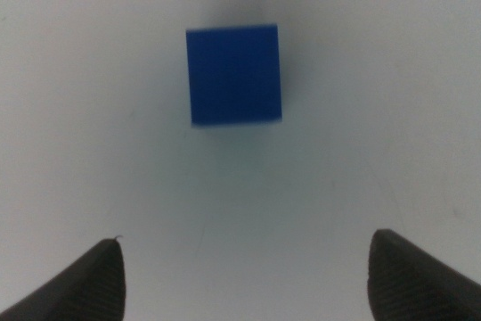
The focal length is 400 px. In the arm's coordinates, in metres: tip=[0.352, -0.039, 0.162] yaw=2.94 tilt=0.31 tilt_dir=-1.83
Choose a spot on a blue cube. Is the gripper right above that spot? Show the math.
Blue cube: at (233, 73)
Where the gripper would land: (238, 186)
Offset right in the picture ≈ -0.001 m
Offset up in the picture ≈ 0.068 m
Picture right, in the arm's axes = (cos(yaw), sin(yaw)) = (cos(2.94), sin(2.94)) = (-0.980, 0.200)
Picture up, in the arm's axes = (-sin(yaw), cos(yaw)) = (-0.200, -0.980)
Move = offset right · picture right + offset up · picture up = -0.001 · (-0.980, 0.200) + 0.068 · (-0.200, -0.980) = (-0.013, -0.067) m
Goal = tip + move = (0.352, -0.039) + (-0.013, -0.067) = (0.339, -0.106) m
Length of the move = √((-0.013)² + (-0.067)²) = 0.068 m
Lined up (within 0.02 m)? 0.068 ≥ 0.02, so no
